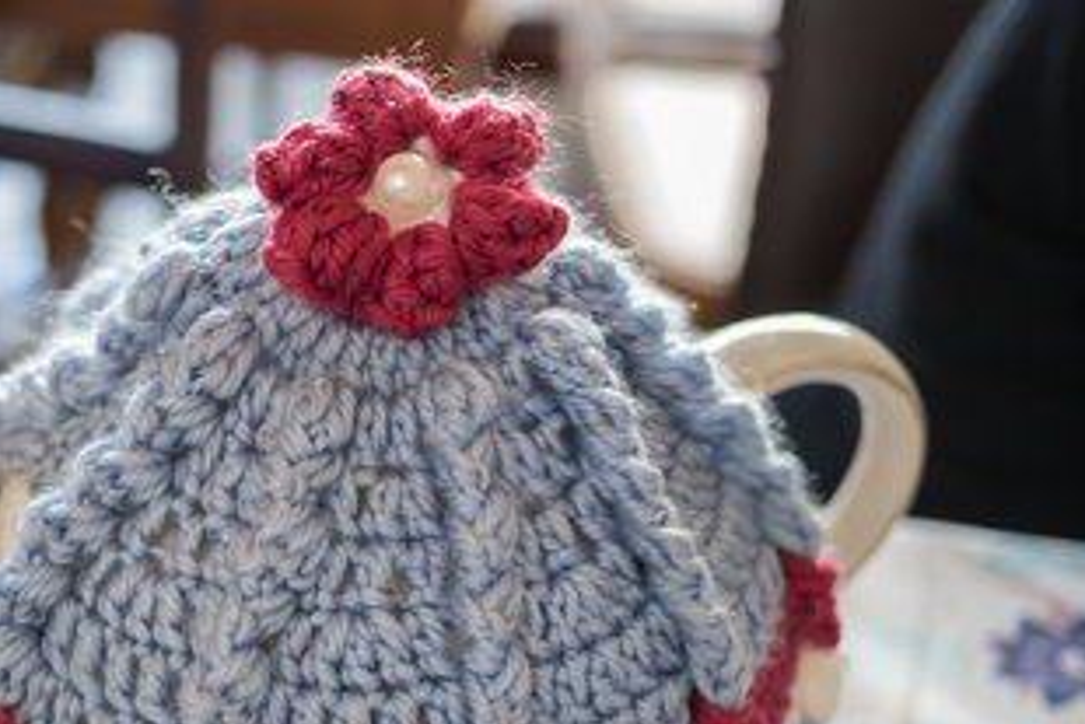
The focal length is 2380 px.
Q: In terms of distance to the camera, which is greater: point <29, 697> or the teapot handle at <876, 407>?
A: the teapot handle at <876, 407>
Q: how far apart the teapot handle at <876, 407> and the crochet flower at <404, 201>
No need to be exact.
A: 14 centimeters
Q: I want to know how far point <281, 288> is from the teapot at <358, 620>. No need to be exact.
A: 7 centimeters
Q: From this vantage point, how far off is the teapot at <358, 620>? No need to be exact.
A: 43 centimeters
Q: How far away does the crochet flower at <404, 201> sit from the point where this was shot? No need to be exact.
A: 45 centimeters
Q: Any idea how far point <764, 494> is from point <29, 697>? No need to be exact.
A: 15 centimeters
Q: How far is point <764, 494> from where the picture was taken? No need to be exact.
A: 48 centimeters
